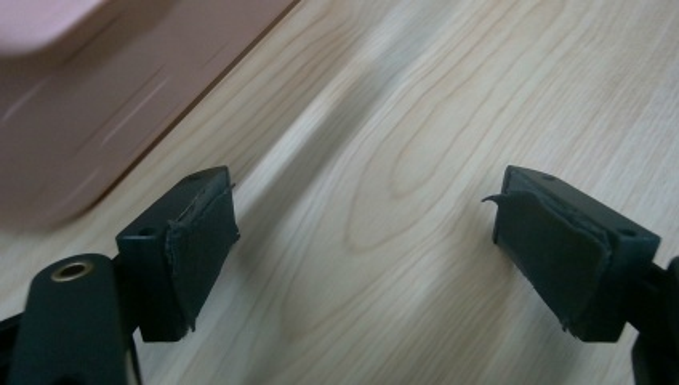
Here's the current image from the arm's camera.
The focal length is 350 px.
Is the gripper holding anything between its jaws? No, the jaws are open and there is nothing between them.
Depth estimate for pixel (277, 356), please. Report lengths in inches. Format: JSON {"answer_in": 3.8}
Of the two, pixel (285, 257) and the pink bin at (72, 97), which is closest to the camera? Format: JSON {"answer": "pink bin at (72, 97)"}
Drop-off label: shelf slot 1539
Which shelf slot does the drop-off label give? The label gives shelf slot 1539.
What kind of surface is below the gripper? It is a light surface with a wood-grain pattern.
From where this photo was taken, how far away is pixel (434, 98) (inches)? Format: JSON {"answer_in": 4.7}
How far is the pink bin at (72, 97) away from pixel (77, 89) (inches)? Format: JSON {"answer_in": 0.1}
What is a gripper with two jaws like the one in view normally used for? It is normally used for grasping and moving objects.
